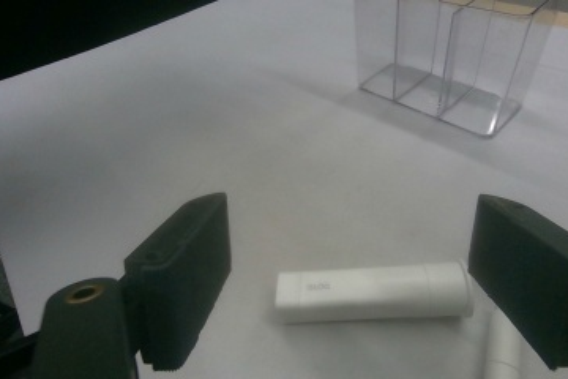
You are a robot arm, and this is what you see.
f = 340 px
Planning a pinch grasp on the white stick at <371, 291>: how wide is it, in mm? about 23 mm
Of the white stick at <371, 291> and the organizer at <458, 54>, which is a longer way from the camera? the organizer
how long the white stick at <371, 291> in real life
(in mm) about 87 mm
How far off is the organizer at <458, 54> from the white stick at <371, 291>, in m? about 0.165 m
